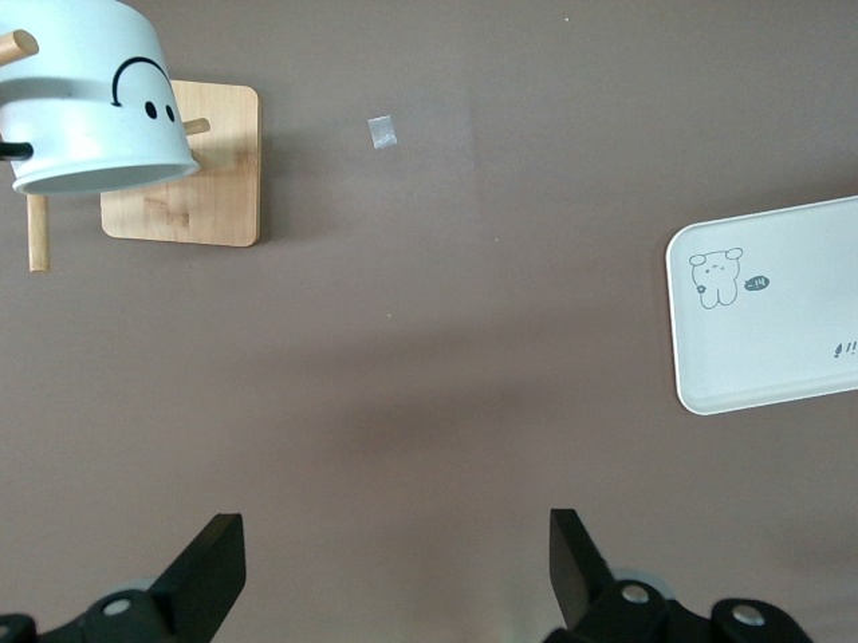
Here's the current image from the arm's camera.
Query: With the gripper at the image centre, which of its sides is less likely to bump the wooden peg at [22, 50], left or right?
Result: right
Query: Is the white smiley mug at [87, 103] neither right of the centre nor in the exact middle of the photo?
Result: yes
